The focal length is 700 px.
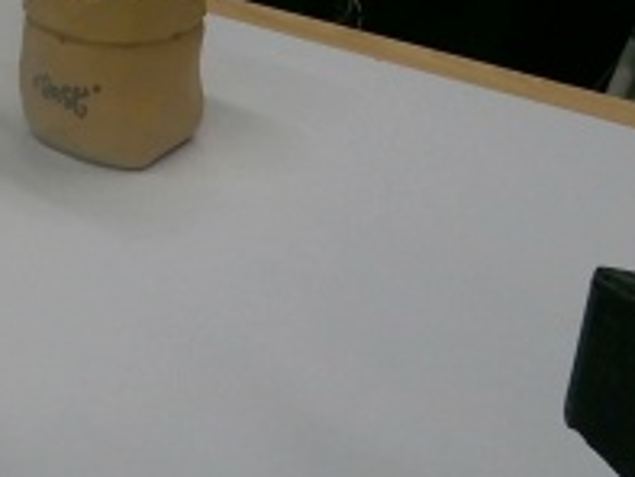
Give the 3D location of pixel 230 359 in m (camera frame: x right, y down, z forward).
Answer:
(-0.028, 0.038, 0.220)

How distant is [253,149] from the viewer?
33.4 cm

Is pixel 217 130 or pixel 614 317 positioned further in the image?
pixel 217 130

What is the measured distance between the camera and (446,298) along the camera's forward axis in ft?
0.855

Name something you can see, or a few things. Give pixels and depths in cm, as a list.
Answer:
- cup (114,78): 27.7 cm

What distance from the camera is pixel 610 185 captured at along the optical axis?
0.347 metres

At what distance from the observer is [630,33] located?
1.601 m

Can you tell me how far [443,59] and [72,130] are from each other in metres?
0.303

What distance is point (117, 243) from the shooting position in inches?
10.24

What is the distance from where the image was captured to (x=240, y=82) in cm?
39.8

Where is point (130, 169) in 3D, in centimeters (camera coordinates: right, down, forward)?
(-8.3, -3.1, 30.5)

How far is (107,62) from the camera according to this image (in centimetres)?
27.4

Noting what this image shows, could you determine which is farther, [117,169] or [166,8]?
[117,169]

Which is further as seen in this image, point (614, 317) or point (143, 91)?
point (143, 91)

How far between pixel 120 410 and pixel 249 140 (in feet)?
0.582

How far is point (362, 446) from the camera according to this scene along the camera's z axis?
7.87 inches

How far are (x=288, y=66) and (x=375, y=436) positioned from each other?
0.896ft

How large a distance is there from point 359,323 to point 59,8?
0.168 metres
